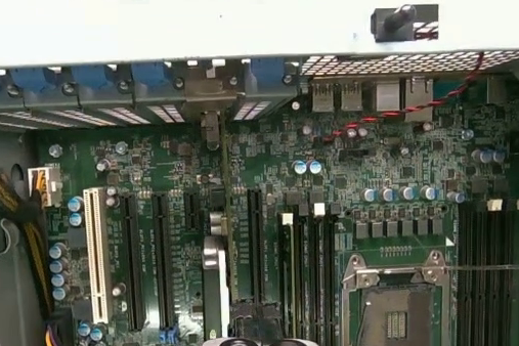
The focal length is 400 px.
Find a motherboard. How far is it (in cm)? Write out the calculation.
Position in the image: (315, 223)
Edge pixels: (47, 229), (518, 229)
Size in the image = 518 − 47 = 471 px
True size ≈ 31.8 cm
Distance from the camera = focal length × true size ÷ size in the image = 400 × 31.8 ÷ 471 = 27.0 cm
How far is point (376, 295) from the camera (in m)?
0.27
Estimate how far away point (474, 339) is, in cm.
28.0
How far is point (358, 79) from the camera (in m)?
0.23
